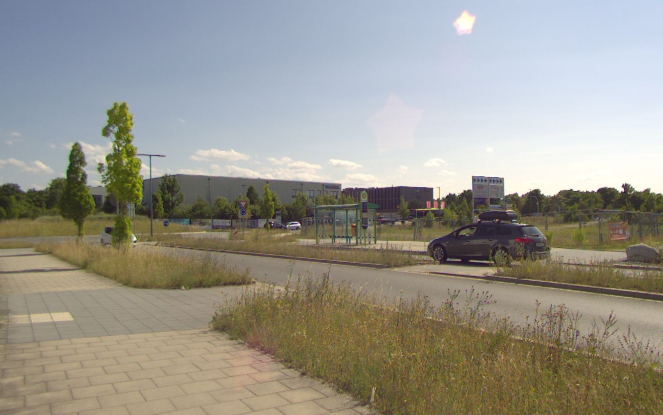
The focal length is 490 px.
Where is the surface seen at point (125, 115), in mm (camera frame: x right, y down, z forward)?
(-7878, -3348, 19160)

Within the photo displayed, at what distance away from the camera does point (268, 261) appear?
60.4ft

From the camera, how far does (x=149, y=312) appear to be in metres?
8.52

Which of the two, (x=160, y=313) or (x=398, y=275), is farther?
(x=398, y=275)

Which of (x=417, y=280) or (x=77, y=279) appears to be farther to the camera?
(x=77, y=279)

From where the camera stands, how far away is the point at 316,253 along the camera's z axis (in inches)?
777

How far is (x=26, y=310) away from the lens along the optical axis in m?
8.58

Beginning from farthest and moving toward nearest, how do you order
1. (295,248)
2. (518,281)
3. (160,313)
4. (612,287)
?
(295,248)
(518,281)
(612,287)
(160,313)

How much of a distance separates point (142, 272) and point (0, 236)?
3418 centimetres

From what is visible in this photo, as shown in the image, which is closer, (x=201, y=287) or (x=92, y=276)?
(x=201, y=287)

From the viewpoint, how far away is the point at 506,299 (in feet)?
30.0

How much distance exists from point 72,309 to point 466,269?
955 cm

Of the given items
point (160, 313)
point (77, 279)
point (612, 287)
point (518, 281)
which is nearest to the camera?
point (160, 313)

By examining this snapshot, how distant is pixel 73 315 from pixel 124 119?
41.5 ft

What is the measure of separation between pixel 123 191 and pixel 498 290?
14569mm

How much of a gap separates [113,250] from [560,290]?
52.0 feet

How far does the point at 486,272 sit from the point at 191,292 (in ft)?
23.9

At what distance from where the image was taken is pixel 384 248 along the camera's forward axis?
17.2m

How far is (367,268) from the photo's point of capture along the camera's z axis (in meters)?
14.9

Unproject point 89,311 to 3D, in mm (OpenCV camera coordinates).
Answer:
(-4153, 1726, 8498)

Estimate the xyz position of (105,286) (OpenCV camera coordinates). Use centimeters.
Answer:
(-538, 182, 1181)

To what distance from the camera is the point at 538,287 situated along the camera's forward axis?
10.4 meters

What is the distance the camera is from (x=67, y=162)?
28.3 m
